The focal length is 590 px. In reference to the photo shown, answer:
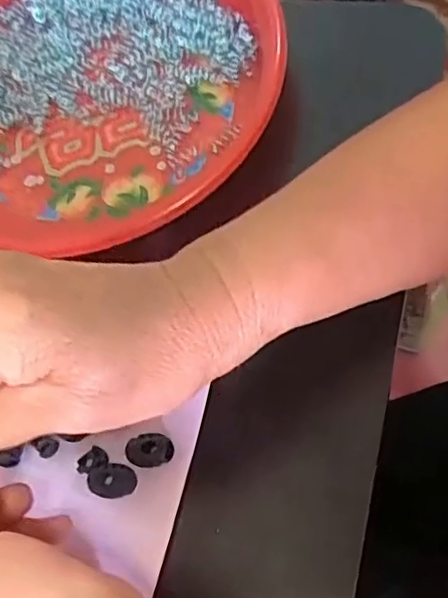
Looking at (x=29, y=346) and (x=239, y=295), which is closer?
(x=29, y=346)

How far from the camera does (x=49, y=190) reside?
0.387 m

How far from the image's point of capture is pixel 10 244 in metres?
0.352

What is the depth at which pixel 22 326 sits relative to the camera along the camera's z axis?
19.2 centimetres

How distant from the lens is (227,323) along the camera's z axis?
0.227 m

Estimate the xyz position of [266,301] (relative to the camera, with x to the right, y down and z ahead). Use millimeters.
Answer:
(17, 2, 234)

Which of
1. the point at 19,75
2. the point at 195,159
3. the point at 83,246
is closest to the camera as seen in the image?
the point at 83,246

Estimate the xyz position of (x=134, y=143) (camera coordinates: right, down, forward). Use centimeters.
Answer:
(-4.9, -8.6, 38.9)

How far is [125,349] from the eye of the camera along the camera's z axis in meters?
0.204

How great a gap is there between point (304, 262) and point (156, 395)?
79 millimetres

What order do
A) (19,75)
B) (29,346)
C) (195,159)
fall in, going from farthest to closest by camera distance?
1. (19,75)
2. (195,159)
3. (29,346)

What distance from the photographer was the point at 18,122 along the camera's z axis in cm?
41.3

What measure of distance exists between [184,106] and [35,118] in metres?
0.093

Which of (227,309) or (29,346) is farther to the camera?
(227,309)

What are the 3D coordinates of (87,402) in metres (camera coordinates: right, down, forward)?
(-0.044, 0.035, 0.198)

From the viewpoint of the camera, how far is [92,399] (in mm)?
198

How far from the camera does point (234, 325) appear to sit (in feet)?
0.750

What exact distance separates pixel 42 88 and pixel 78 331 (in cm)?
26.3

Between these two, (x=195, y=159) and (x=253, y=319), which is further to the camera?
(x=195, y=159)

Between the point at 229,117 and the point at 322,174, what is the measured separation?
125 mm

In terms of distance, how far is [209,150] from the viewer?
14.64 inches

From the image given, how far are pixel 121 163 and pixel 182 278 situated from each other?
6.85 inches

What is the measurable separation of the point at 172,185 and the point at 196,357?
0.559ft
